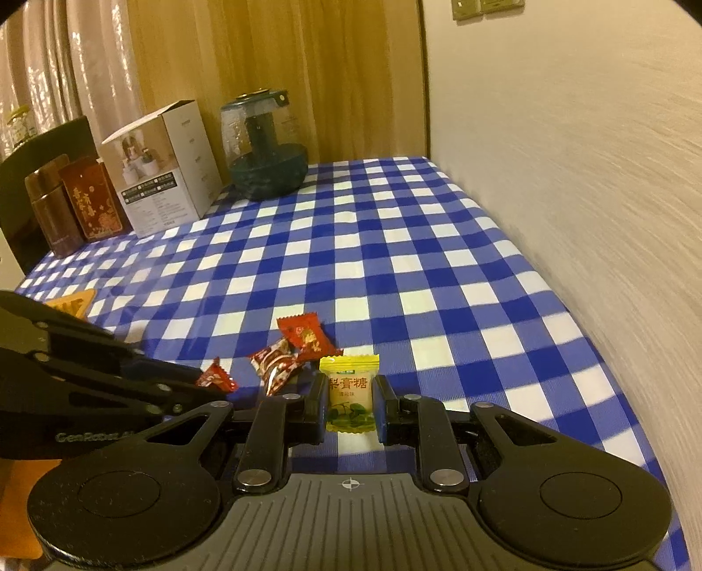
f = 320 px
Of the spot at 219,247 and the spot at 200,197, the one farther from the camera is the spot at 200,197.
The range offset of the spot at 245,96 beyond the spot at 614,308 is 0.20 meters.
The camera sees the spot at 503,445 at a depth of 0.06 meters.
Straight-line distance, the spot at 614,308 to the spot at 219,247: 0.42 meters.
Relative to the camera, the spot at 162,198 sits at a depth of 0.43 meters.
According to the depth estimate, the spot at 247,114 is 0.38 meters from the camera.
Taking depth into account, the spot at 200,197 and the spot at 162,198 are 0.06 meters apart.
